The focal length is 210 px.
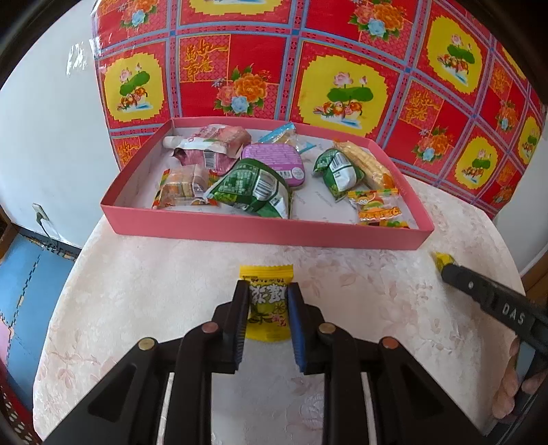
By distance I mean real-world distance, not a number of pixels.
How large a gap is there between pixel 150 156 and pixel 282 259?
6.84 inches

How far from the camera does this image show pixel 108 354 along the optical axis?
8.6 centimetres

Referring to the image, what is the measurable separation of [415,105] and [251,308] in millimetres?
314

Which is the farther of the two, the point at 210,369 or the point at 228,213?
the point at 228,213

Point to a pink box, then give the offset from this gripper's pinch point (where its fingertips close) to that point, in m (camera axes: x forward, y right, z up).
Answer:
(260,232), offset (0.011, -0.003, 0.035)

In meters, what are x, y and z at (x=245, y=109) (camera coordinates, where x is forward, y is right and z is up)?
(0.237, -0.025, 0.161)

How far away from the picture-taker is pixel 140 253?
13.5 centimetres

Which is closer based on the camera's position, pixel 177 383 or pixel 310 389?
pixel 177 383

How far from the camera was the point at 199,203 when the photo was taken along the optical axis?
0.548 feet

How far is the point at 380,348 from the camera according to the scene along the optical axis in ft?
0.20

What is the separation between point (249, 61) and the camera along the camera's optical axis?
18.5 centimetres

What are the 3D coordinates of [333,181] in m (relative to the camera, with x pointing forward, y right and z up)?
(0.191, 0.066, 0.051)

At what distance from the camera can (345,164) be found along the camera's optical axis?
0.18m

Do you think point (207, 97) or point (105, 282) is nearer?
point (105, 282)

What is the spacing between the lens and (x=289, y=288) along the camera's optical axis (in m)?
0.11

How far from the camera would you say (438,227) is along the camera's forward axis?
0.20m

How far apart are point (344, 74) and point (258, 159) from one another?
0.529 feet

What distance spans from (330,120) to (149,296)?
27.7cm
